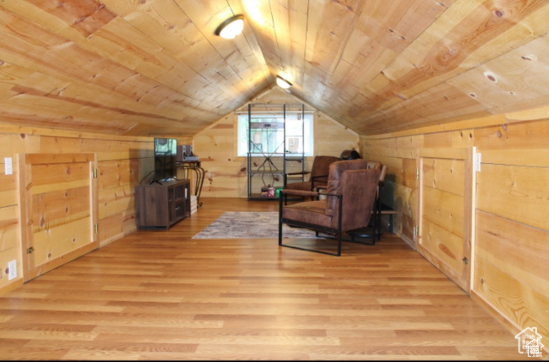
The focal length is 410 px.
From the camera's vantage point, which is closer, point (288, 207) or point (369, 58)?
point (369, 58)

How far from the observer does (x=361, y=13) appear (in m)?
2.07

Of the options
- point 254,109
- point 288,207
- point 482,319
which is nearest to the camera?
point 482,319

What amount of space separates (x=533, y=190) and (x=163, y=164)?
166 inches

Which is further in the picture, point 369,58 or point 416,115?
point 416,115

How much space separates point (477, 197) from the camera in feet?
8.55

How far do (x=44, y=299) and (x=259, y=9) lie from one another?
258 centimetres

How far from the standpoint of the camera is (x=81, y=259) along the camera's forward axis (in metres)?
3.74

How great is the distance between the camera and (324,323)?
233 cm

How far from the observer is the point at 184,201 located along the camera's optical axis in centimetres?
588

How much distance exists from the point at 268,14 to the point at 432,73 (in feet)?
4.64

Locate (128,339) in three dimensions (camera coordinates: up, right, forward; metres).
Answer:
(-0.83, -0.77, 2.14)

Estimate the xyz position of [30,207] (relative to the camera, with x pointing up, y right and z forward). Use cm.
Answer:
(-20, -189, 314)

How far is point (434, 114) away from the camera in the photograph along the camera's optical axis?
3117 millimetres

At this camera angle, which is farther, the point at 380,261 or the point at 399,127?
the point at 399,127

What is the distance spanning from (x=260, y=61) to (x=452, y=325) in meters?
4.02

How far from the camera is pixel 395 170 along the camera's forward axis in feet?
16.1

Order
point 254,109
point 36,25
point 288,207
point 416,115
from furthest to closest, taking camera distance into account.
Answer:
point 254,109
point 288,207
point 416,115
point 36,25

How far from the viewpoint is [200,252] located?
156 inches

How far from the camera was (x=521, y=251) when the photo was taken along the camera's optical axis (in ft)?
6.84

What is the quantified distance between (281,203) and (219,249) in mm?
805

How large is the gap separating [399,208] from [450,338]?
2702 mm

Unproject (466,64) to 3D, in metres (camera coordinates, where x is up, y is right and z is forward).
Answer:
(0.55, 0.91, 1.93)
